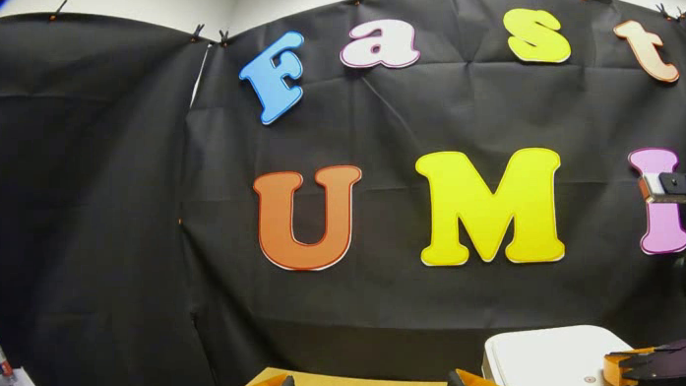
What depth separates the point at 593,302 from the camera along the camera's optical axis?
1.784 ft

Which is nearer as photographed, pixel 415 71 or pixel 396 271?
pixel 396 271

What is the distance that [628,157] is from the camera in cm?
57.9

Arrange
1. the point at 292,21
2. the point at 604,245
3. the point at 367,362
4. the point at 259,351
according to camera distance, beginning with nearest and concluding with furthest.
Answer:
the point at 604,245 → the point at 367,362 → the point at 259,351 → the point at 292,21

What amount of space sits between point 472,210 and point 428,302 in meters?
0.280

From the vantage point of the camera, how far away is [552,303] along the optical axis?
0.585 meters

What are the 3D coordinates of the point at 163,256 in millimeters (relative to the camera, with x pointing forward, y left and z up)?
(794, 530, -183)

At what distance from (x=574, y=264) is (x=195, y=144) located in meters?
1.159

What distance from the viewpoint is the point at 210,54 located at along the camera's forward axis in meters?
1.073

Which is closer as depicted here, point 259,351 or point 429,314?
point 429,314

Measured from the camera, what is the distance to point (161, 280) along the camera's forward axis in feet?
2.502

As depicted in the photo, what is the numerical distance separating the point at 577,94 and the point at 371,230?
29.16 inches

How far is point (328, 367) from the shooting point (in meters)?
0.739

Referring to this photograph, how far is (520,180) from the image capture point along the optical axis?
2.240 ft

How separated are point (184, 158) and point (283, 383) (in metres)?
0.986

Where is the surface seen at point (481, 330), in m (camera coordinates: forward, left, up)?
(0.640, -0.337, -0.373)

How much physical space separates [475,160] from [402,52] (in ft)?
1.491

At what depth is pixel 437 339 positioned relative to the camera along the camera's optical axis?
2.196 ft

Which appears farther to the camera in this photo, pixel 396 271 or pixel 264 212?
pixel 264 212

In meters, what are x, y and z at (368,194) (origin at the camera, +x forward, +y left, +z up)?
(0.806, -0.065, -0.004)

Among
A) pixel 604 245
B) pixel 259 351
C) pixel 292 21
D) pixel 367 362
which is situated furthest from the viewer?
pixel 292 21

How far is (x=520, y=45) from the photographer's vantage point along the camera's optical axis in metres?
0.754

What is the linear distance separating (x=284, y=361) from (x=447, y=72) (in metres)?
1.069
